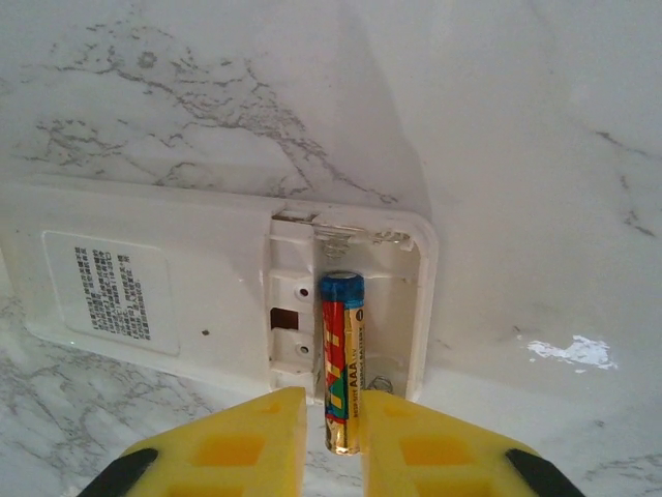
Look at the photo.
1. In a horizontally flipped copy of this image, which side of the battery at (341, 352) would the white remote control at (176, 285) be on, left or right?
right
2. Working rightmost-first in the camera view, which should be grasped before the other, the battery at (341, 352) or the white remote control at (176, 285)?
the battery
